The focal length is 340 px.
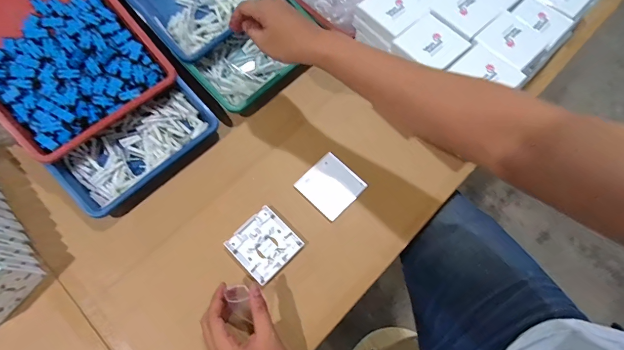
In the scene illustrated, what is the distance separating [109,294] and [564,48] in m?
0.939

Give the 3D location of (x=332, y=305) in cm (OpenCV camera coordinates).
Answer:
(2.9, 19.1, 49.8)

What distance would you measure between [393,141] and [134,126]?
435 mm

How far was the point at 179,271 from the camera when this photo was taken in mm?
531

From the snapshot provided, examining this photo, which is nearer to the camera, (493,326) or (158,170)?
(493,326)

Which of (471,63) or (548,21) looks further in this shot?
(548,21)

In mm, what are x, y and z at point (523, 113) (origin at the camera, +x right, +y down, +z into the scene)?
(210, -62, 337)

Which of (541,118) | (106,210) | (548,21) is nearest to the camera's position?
(541,118)

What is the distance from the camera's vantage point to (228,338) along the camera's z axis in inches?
16.26

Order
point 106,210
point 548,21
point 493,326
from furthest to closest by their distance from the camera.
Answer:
point 548,21
point 106,210
point 493,326

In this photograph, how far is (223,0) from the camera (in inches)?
23.73

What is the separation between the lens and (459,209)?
589 mm

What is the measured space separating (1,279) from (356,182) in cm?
50.1

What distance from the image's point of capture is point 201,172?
0.586 meters

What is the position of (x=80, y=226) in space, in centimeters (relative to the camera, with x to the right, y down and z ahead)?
(-35.9, 8.1, 52.7)

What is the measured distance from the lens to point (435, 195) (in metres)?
0.564

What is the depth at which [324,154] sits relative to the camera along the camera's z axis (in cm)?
57.6

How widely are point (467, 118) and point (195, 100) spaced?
416 mm

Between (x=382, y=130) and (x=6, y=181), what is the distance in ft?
2.048

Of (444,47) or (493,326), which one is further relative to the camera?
(444,47)

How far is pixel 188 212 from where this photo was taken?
57.1cm

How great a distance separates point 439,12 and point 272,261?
1.537ft

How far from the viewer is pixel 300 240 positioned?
1.699 feet
